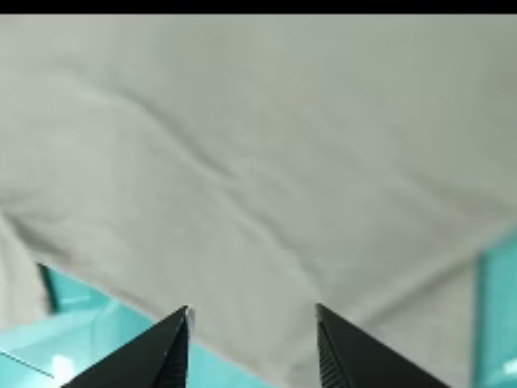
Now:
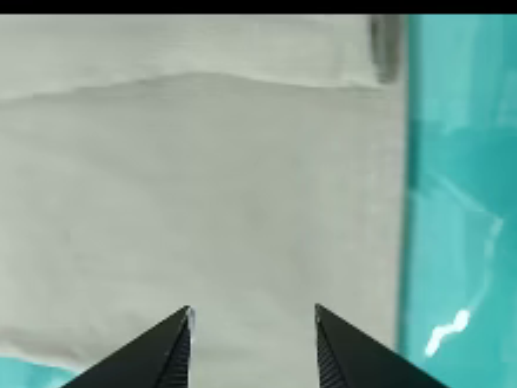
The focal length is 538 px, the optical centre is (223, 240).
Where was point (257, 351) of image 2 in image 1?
[373, 292]
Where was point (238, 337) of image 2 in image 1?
[357, 275]
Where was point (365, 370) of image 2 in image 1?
on the gripper
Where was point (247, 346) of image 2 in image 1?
[364, 286]
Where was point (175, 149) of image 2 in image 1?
[342, 79]
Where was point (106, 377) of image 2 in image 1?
on the gripper
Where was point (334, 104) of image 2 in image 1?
out of view
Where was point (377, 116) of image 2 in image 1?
out of view
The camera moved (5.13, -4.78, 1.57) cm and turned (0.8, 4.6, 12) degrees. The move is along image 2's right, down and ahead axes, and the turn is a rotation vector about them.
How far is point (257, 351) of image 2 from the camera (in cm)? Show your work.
In image 1: (373, 292)
Lens distortion: small
With the camera's turn undone = (373, 292) rotated by (-0.8, -4.6, -12) degrees = (336, 271)
Parallax in y = 271 - 351 = -80 px
Pixels from centre = 271 - 240 = 31 px
Depth = (focal length * move down - pixels from centre * move ahead) / parallax = (538 * (-4.78) - 31 * 1.57) / (-80) = (-2571.64 - 48.67) / (-80) = -2620.31 / (-80) = 32.8 cm
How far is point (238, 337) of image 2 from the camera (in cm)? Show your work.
In image 1: (357, 275)
Lens distortion: small
With the camera's turn undone = (357, 275) rotated by (-0.8, -4.6, -12) degrees = (317, 258)
Parallax in x = 317 - 238 = 79 px
Pixels from centre = 317 - 223 = 94 px
Depth = (focal length * move right - pixels from centre * move ahead) / parallax = (538 * 5.13 - 94 * 1.57) / 79 = (2759.94 - 147.58) / 79 = 2612.36 / 79 = 33.1 cm
